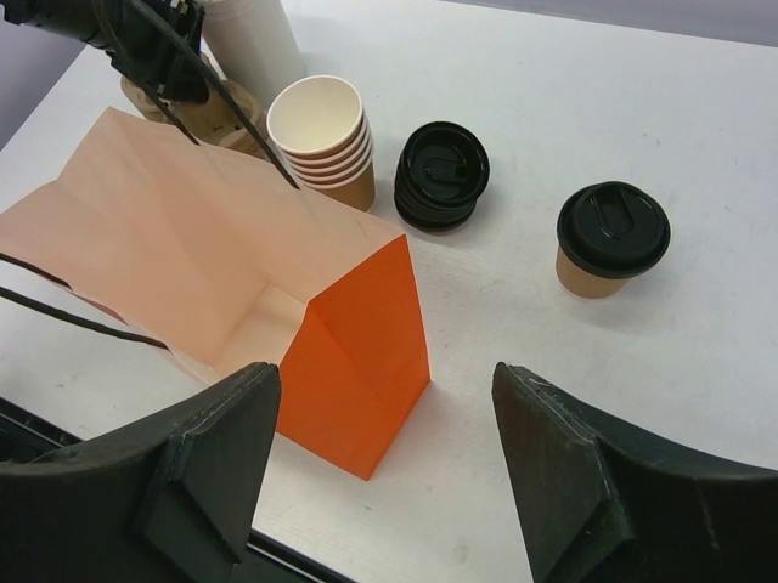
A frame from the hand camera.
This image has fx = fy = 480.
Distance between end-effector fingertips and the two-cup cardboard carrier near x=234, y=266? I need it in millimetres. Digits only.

324

